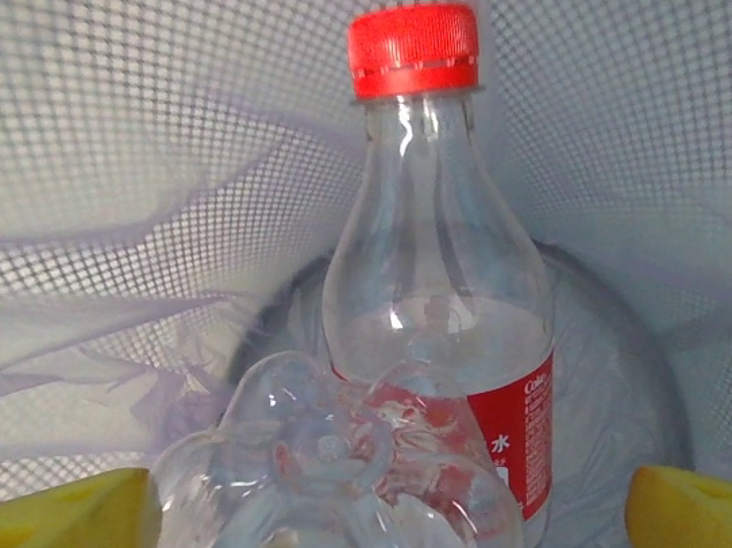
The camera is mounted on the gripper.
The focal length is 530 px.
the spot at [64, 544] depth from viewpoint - 0.067 m
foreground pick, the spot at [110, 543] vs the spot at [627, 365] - The spot at [110, 543]
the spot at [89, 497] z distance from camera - 0.077 m
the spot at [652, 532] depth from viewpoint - 0.082 m
